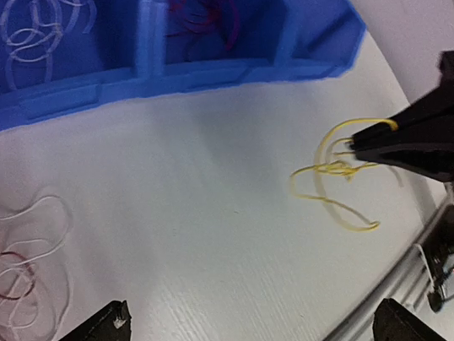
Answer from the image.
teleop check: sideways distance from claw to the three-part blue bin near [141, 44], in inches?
3.4 in left

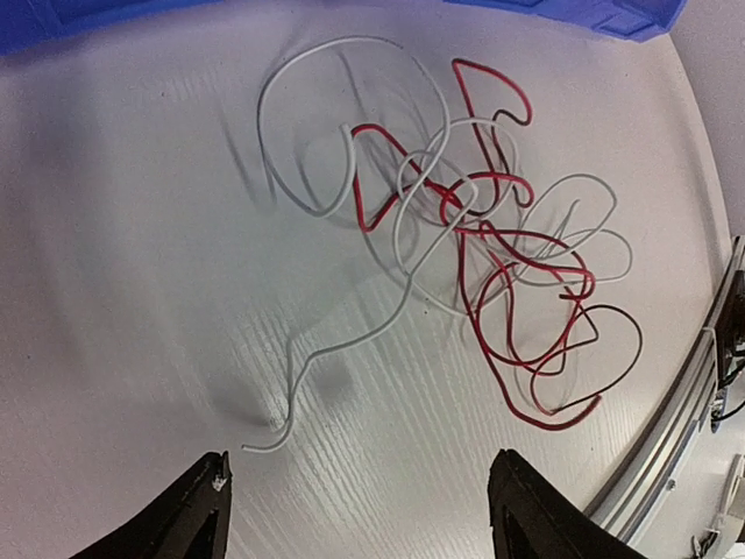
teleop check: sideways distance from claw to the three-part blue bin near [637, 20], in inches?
8.2 in right

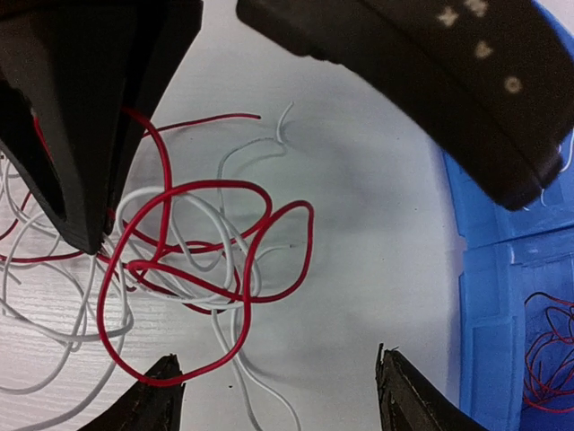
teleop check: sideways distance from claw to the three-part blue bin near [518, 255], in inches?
4.7 in right

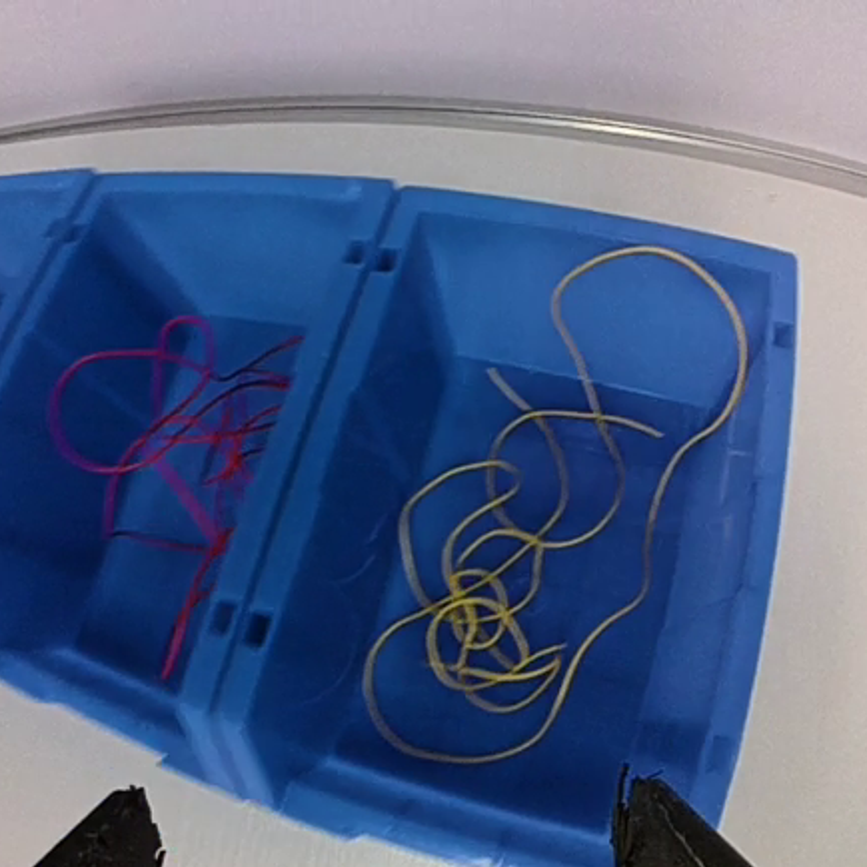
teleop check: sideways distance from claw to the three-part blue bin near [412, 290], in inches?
0.5 in right

